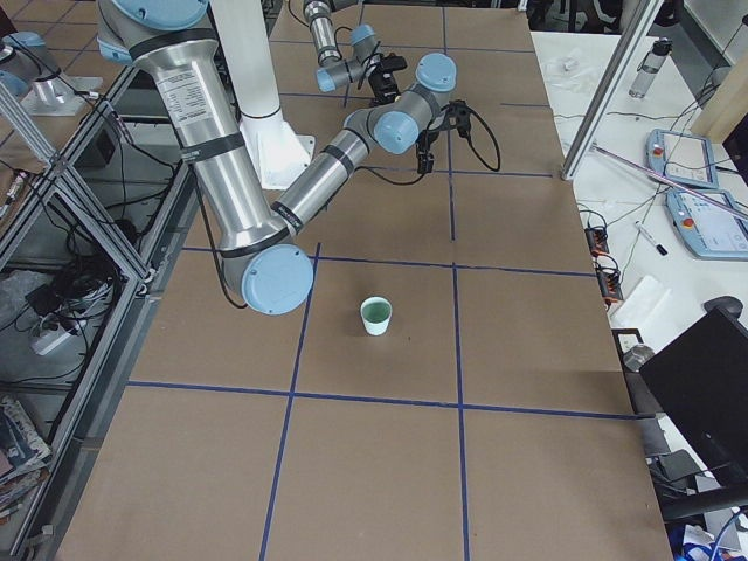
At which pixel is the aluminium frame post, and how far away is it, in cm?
(642, 20), 101.6 cm
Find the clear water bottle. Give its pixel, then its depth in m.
(652, 62), 1.814 m
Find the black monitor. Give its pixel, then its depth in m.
(697, 383), 0.839 m
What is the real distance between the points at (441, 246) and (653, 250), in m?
0.719
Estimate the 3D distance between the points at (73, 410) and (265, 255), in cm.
158.5
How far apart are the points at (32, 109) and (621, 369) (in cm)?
222.9
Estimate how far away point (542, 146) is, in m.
1.549
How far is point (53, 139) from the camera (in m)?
1.588
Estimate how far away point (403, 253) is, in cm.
126.7
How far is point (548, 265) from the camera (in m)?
1.242
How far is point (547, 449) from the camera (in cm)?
95.4
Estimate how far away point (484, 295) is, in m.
1.183
